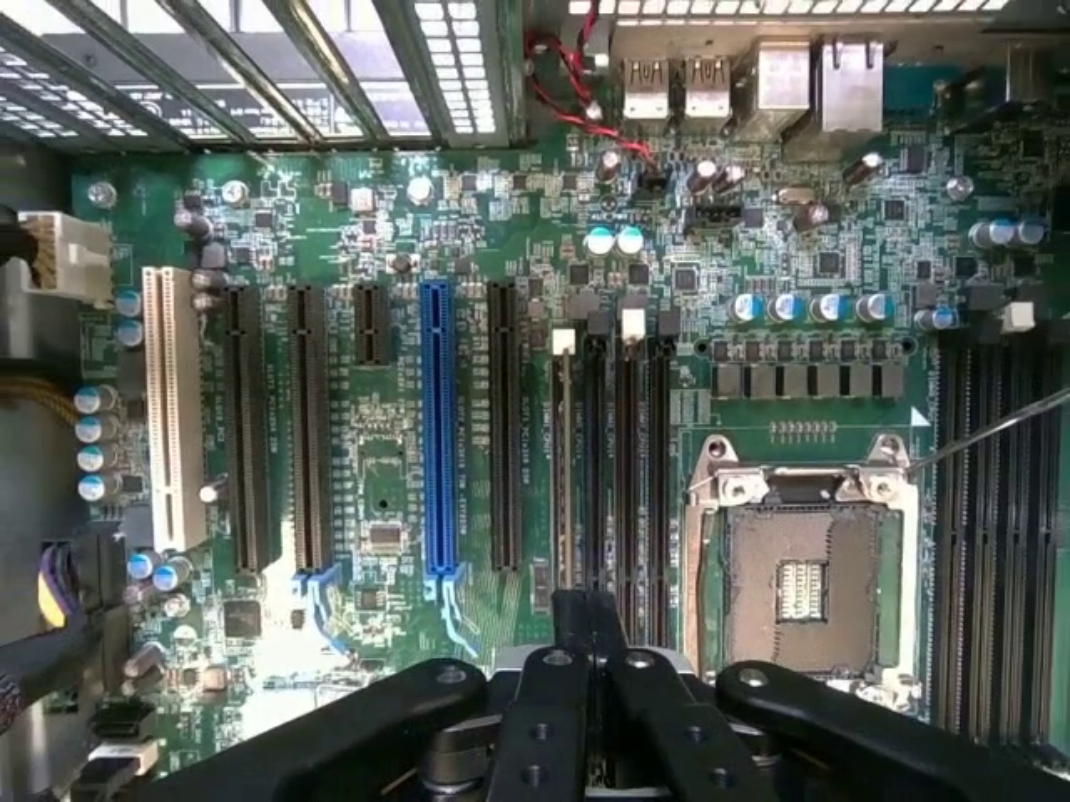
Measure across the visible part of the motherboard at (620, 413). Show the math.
Physical span: about 27.2 cm
Edges: (89, 449), (947, 392)
Apparent span = sqrt((947 - 89)^2 + (449 - 392)^2) = 860 px
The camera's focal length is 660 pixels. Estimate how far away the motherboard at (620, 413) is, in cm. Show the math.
Depth = focal length * physical span / apparent span = 660 * 27.2 / 860 = 20.9 cm
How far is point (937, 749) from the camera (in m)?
0.084
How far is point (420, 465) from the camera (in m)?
0.212
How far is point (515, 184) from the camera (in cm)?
20.6
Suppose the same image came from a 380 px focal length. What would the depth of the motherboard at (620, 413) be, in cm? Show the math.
Depth = focal length * physical span / apparent span = 380 * 27.2 / 860 = 12.0 cm
